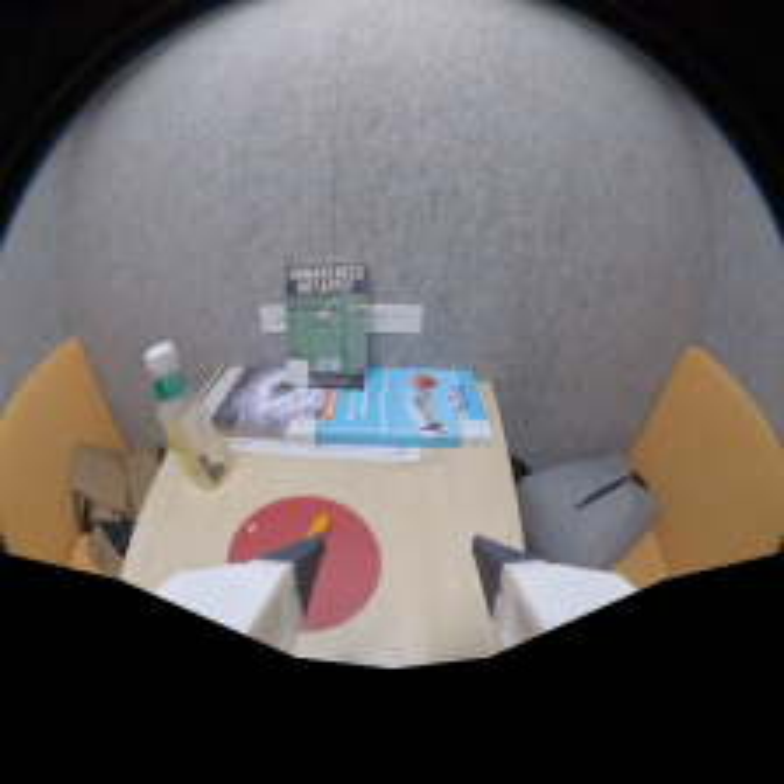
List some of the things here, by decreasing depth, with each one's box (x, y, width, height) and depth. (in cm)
- white power outlet: [259, 304, 165, 28]; 52.1 cm
- black and white book: [196, 368, 133, 73]; 48.9 cm
- blue book: [315, 368, 179, 80]; 47.9 cm
- green book: [287, 266, 81, 122]; 47.6 cm
- gray bag: [518, 452, 140, 118]; 45.7 cm
- clear plastic bottle: [144, 343, 84, 147]; 30.3 cm
- red round mat: [228, 497, 154, 133]; 28.2 cm

